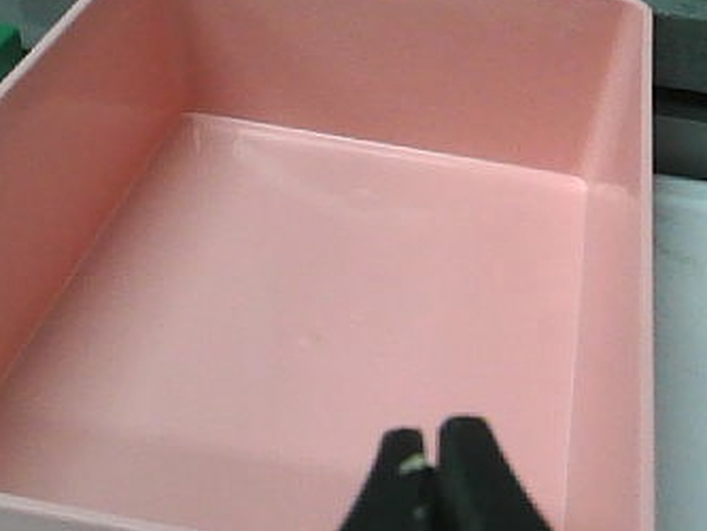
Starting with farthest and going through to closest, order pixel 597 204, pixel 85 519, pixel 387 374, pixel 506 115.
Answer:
pixel 506 115
pixel 597 204
pixel 387 374
pixel 85 519

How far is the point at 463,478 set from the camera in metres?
0.099

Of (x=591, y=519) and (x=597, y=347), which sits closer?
(x=591, y=519)

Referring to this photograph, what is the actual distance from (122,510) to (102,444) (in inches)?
1.19

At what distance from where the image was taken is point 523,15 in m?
0.478

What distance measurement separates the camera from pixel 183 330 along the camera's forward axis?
1.434 feet

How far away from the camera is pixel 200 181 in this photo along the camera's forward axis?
51.4cm

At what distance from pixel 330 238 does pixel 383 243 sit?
0.025 metres

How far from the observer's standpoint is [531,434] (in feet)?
1.309

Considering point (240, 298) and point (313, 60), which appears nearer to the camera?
point (240, 298)

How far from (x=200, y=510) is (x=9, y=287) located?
0.116 m

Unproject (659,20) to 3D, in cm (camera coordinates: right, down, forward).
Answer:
(14.4, -11.6, 47.8)

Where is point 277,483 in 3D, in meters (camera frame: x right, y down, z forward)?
(-0.027, 0.078, 0.381)

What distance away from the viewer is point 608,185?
1.490ft

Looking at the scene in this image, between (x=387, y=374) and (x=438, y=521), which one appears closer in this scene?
(x=438, y=521)

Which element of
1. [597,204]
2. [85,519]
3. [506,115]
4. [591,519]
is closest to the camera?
[85,519]

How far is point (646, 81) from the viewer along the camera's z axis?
42.2cm

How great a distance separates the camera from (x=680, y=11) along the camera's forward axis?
0.477 meters

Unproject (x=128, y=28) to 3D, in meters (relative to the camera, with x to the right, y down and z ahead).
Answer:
(-0.101, -0.107, 0.478)

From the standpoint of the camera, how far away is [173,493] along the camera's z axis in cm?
37.7

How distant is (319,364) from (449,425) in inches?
12.28

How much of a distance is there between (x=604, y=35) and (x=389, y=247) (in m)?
0.142

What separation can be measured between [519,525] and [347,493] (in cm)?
29.4
